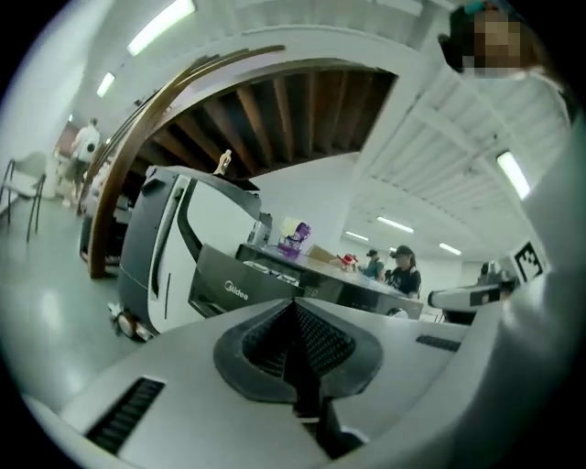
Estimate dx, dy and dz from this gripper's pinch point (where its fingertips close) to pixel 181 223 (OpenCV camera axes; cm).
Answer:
(-48.3, -8.9, 39.1)

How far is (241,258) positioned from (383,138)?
1888 millimetres

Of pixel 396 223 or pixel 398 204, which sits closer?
pixel 398 204

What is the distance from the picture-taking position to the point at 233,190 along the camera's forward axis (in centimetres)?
59.9

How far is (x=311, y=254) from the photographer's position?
1.328 m

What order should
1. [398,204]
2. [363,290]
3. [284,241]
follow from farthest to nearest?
1. [398,204]
2. [284,241]
3. [363,290]

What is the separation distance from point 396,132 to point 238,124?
6.101 feet

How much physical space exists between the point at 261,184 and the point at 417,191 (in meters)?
2.896

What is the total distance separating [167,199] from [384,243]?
610.9cm

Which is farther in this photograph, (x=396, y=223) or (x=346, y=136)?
(x=396, y=223)

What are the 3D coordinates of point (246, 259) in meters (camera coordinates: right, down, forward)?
(-0.125, 0.075, 0.364)

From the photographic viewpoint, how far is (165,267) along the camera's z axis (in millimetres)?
473

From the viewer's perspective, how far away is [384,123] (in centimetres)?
105.9

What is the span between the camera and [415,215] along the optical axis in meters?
2.955

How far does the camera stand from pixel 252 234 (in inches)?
30.88

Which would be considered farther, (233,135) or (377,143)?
(377,143)

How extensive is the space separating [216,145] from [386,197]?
3.414 metres

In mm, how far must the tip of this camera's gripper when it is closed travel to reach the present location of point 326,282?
237

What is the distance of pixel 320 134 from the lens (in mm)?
1468

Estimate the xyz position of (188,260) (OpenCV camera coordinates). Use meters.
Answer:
(-0.441, 0.120, 0.498)

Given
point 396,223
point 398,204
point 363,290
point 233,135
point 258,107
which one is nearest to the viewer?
point 363,290

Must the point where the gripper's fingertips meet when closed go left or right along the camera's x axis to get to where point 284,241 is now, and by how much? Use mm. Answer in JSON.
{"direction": "left", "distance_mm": 53}

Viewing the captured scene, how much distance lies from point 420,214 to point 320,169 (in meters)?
3.067

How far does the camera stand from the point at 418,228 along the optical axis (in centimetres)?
351.4

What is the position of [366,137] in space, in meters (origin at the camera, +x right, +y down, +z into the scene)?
(0.991, -1.266, 1.517)

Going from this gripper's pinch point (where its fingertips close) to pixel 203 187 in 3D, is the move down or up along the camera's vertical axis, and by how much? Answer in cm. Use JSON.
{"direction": "up", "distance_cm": 25.0}

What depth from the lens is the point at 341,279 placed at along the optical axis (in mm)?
324
